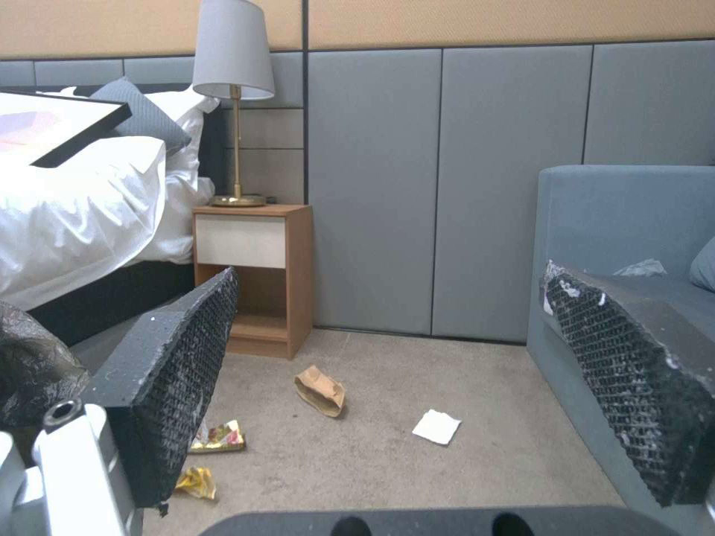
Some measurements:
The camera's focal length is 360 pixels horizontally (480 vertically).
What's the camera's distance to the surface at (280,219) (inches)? 50.2 in
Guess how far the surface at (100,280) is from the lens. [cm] 100.3 cm
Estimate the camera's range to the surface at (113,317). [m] 1.050 m
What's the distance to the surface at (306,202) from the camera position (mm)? 1560 mm
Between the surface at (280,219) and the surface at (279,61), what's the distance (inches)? 22.6 in
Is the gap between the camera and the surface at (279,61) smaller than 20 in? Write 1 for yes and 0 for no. 0
